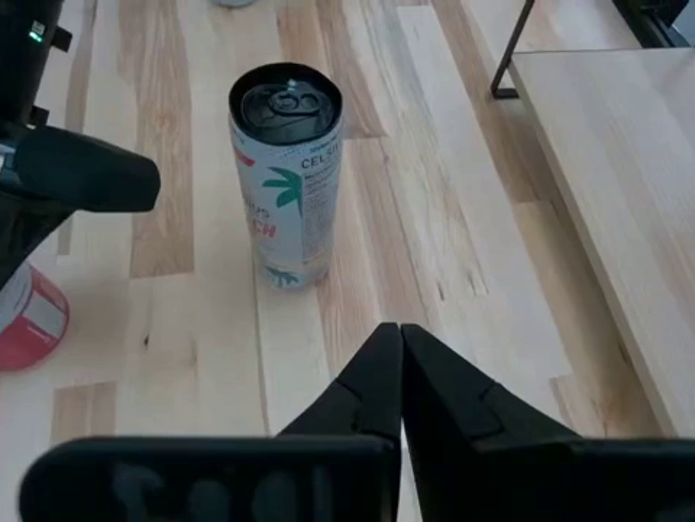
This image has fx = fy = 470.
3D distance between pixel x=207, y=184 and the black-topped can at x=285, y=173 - 18 centimetres
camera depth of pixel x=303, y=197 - 25 centimetres
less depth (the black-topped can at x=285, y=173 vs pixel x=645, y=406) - The black-topped can at x=285, y=173
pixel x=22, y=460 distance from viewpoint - 29 centimetres
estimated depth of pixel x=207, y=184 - 39 centimetres
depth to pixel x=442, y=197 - 40 centimetres
